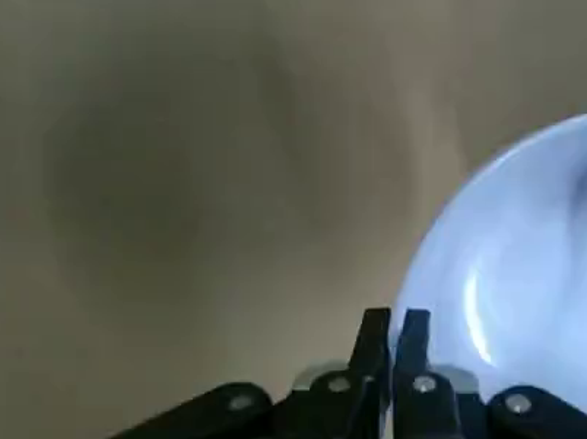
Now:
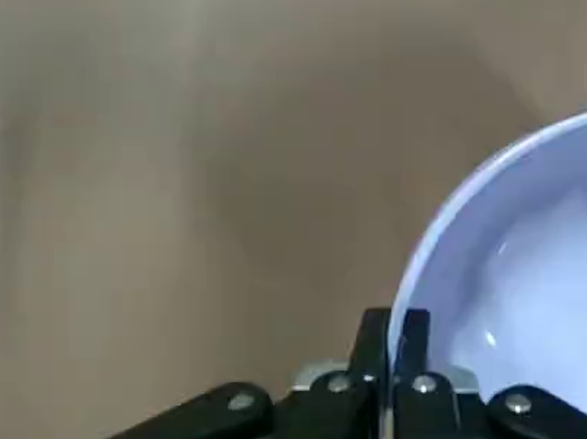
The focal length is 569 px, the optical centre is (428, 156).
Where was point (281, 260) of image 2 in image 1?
[285, 109]
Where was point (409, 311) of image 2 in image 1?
on the gripper
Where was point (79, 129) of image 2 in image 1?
[68, 18]
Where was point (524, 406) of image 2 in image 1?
on the gripper
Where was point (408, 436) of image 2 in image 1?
on the gripper
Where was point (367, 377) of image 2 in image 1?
on the gripper
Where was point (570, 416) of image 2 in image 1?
on the gripper
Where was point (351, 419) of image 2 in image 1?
on the gripper
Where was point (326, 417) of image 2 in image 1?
on the gripper
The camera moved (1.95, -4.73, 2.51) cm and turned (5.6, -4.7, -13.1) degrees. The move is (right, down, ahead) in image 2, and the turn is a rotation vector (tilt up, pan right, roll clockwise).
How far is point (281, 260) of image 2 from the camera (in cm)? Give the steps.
Match in image 1: (285, 109)
Lens distortion: small
Corrected for the turn = (285, 109) rotated by (-5.6, 4.7, 13.1) degrees = (342, 139)
Parallax in y = 139 - 260 = -121 px
Pixels from centre = 139 - 156 = -17 px
Depth = (focal length × move down - pixels from centre × move ahead) / parallax = (569 × (-4.73) - (-17) × 2.51) / (-121) = (-2691.37 - (-42.67)) / (-121) = -2648.7 / (-121) = 21.9 cm
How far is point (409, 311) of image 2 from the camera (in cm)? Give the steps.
Match in image 1: it moves with the camera, so can't triangulate
Estimated depth ≈ 14.7 cm
